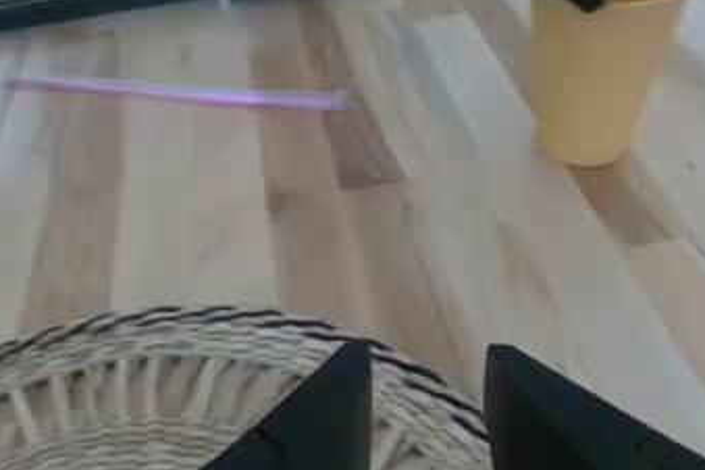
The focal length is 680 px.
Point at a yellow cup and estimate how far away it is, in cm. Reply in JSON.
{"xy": [604, 53], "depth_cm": 32.3}
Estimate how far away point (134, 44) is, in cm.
52.6
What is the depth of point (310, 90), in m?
0.46
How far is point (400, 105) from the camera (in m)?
0.44
